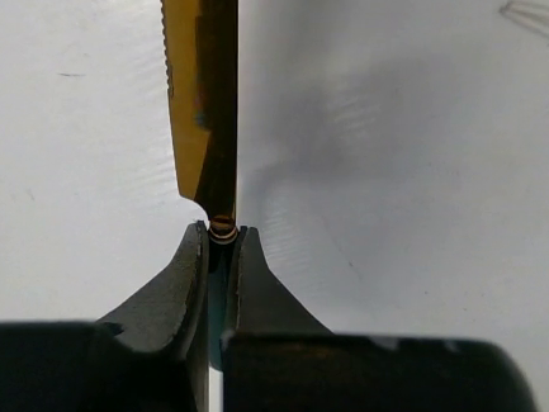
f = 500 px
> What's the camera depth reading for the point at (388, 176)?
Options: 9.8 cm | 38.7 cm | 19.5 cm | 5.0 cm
19.5 cm
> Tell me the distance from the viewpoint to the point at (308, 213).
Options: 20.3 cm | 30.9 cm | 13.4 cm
20.3 cm
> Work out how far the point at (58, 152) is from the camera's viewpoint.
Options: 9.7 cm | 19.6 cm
19.6 cm
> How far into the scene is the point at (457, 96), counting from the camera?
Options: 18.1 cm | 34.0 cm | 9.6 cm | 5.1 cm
18.1 cm
